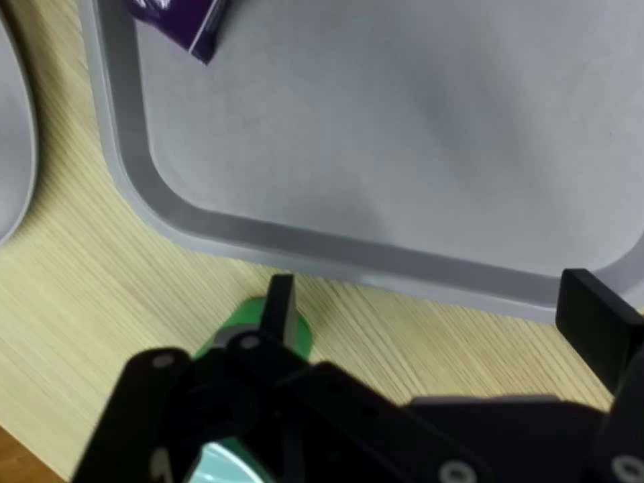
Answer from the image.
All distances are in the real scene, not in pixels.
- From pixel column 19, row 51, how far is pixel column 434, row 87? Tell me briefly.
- 23.0cm
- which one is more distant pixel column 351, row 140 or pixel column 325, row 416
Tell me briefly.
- Pixel column 351, row 140 is the farther one.
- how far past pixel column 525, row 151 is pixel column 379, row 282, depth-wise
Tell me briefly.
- By about 3.6cm.
